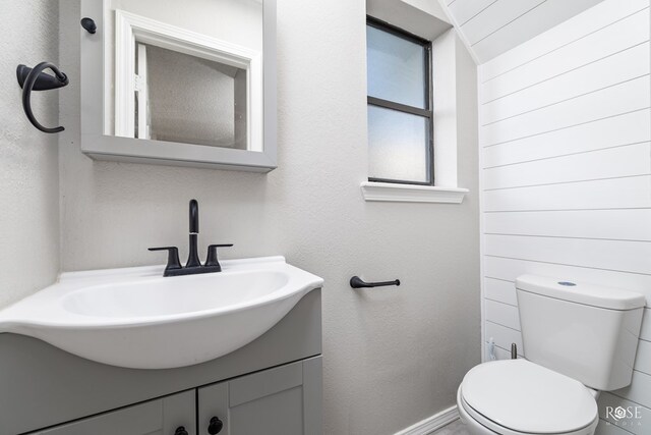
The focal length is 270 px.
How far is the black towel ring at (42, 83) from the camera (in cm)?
59.3
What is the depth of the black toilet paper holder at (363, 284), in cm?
117.1
